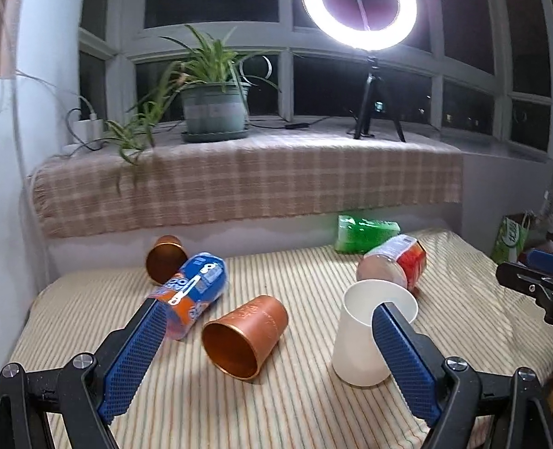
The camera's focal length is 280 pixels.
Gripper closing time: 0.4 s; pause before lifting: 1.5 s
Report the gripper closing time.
The gripper closing time is 0.4 s.
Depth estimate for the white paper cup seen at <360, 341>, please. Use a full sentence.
From the viewpoint of this photo, the white paper cup seen at <360, 341> is 222 mm away.
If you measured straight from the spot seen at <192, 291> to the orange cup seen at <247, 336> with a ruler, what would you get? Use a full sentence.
The direct distance between the spot seen at <192, 291> and the orange cup seen at <247, 336> works out to 108 mm.
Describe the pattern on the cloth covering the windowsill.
The cloth has a checked pattern.
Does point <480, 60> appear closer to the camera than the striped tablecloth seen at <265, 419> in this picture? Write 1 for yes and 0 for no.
0
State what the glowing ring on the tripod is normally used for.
It is normally used to give even lighting for photos or videos.
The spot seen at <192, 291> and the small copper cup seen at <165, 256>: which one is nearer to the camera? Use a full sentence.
Between the spot seen at <192, 291> and the small copper cup seen at <165, 256>, the one closer to the camera is the spot seen at <192, 291>.
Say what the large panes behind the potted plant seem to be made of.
They seem to be made of glass.
